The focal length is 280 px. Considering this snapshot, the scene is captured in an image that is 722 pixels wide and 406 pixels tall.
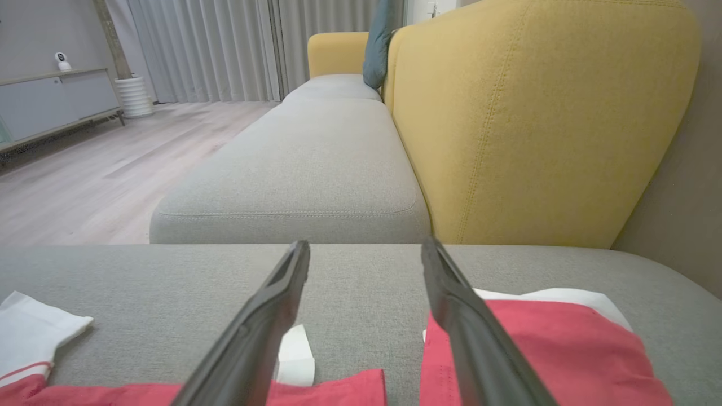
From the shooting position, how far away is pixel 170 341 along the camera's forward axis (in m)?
0.23

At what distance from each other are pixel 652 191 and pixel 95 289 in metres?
0.76

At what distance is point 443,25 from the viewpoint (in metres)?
0.61

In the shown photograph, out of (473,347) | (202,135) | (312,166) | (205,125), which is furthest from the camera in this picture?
(205,125)

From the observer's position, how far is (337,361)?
21.5 cm

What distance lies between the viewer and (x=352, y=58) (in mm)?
2353

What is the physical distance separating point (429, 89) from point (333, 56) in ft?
7.02

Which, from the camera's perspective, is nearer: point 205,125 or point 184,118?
point 205,125

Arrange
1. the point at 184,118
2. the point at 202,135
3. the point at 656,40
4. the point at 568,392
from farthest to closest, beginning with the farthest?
the point at 184,118
the point at 202,135
the point at 656,40
the point at 568,392

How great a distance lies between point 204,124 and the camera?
243.8 cm

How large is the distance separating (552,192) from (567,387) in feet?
1.07

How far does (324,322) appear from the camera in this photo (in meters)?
0.25

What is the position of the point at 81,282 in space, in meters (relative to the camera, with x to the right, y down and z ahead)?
(-0.319, 0.066, 0.304)

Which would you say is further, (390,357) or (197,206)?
(197,206)

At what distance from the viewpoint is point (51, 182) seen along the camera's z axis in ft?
4.79

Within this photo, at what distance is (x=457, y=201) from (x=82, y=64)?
11.640 ft

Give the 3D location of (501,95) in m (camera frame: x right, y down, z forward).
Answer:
(0.181, -0.170, 0.357)

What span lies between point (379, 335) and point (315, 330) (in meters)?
0.06

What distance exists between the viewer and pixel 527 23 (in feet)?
1.07

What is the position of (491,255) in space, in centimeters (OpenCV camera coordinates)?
(16.9, 3.9, 35.9)

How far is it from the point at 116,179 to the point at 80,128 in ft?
5.41

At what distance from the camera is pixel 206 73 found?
3.20 metres
